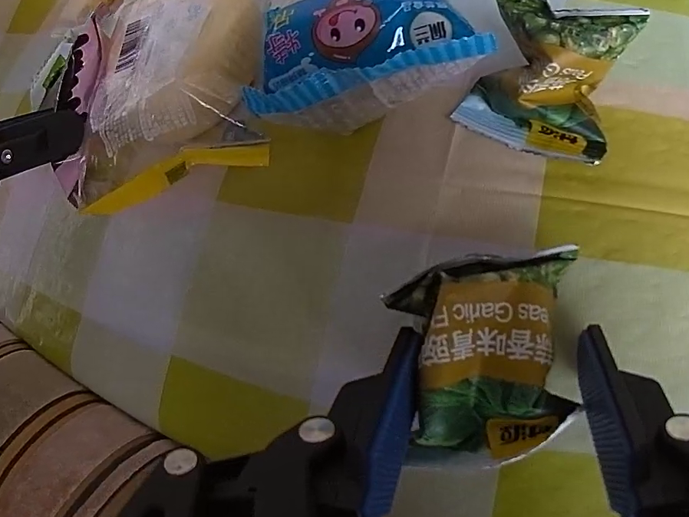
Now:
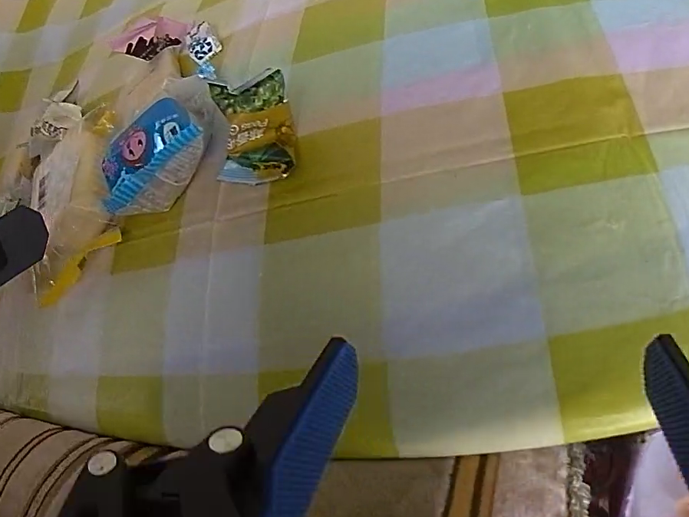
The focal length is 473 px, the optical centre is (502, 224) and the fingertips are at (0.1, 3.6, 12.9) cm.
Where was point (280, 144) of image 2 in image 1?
[585, 110]
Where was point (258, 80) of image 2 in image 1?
[599, 15]
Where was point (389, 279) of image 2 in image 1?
out of view
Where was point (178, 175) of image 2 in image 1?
[400, 93]
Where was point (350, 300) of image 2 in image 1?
[667, 372]
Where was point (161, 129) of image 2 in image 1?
[410, 17]
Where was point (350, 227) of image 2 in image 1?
[674, 268]
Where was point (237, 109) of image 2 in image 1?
[567, 42]
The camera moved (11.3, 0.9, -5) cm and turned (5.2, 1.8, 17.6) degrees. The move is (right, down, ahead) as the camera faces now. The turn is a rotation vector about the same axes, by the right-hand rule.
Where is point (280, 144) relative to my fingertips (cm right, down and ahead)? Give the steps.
Same point in image 1: (585, 110)
Lens distortion: too large to triangulate
Depth ≈ 19.8 cm
Right of the camera ≈ -10.2 cm
Down from the camera ≈ -3.7 cm
From the fingertips = (right, down, depth) − fingertips = (-10.2, -3.7, 19.8) − (0.1, 3.6, 12.9) = (-10.3, -7.3, 6.9) cm
Would closing now pinch that exact spot? no
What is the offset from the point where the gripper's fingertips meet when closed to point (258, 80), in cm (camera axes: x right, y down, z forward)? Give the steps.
Same point in image 1: (599, 15)
Lens distortion: too large to triangulate
Depth ≈ 17.9 cm
Right of the camera ≈ -10.6 cm
Down from the camera ≈ -6.3 cm
From the fingertips = (right, down, depth) − fingertips = (-10.6, -6.3, 17.9) − (0.1, 3.6, 12.9) = (-10.7, -9.9, 5.0) cm
Would closing now pinch that exact spot? no
